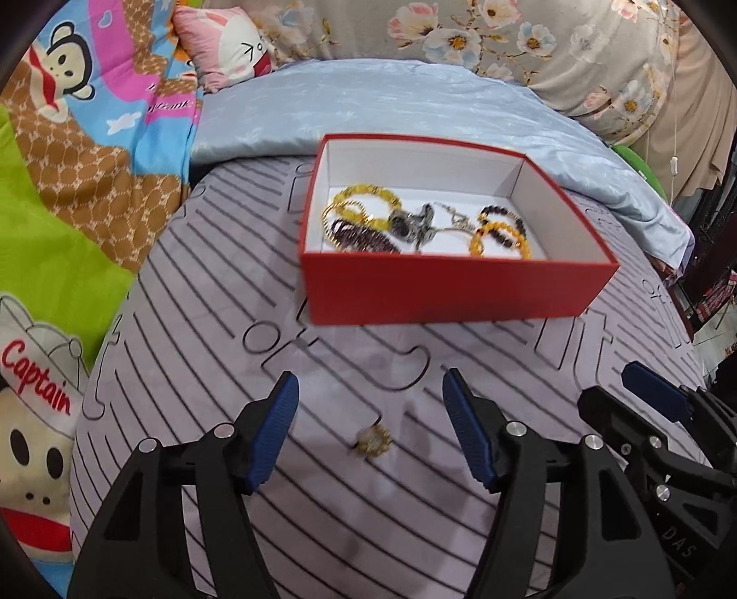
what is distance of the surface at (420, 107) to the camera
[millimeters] Maybe 431 millimeters.
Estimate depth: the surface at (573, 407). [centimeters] Around 15.5 centimeters.
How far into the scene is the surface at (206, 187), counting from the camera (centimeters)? 29.4 centimeters from the camera.
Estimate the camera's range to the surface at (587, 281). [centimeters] The depth is 16.1 centimeters.
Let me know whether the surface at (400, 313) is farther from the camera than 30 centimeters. No.
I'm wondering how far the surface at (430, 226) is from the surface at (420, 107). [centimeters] Around 34.1 centimeters.
